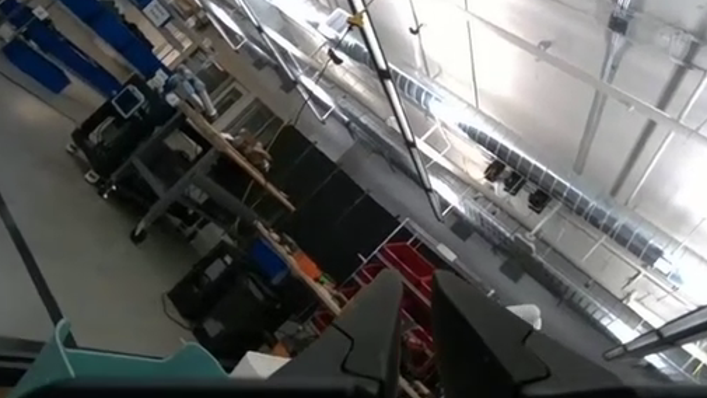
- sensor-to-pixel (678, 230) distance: 3.19 m
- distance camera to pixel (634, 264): 3.52 m
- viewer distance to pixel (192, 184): 3.68 m
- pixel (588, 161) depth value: 3.44 m
